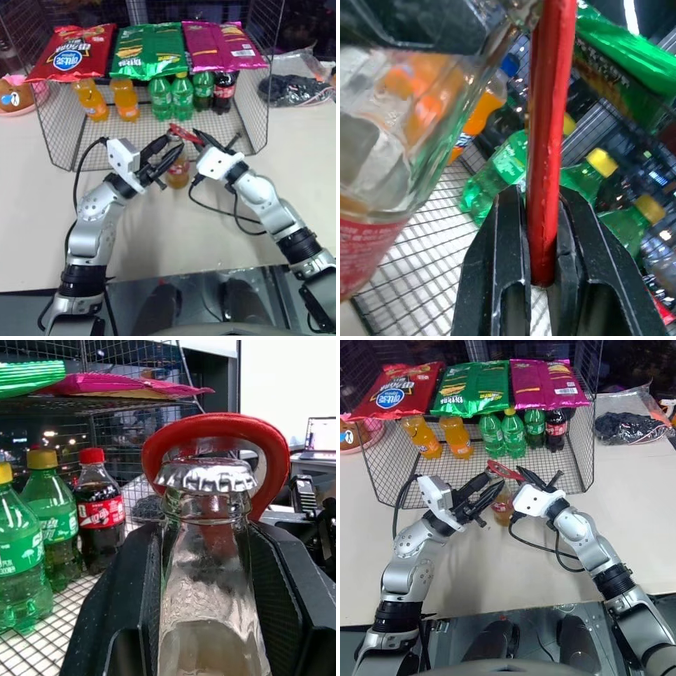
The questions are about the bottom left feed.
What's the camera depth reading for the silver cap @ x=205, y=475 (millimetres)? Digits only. 82
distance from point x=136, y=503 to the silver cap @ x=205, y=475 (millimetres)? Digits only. 577
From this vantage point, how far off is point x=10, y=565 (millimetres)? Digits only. 272
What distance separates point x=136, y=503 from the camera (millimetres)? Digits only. 655
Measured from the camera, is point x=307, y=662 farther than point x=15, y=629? No.
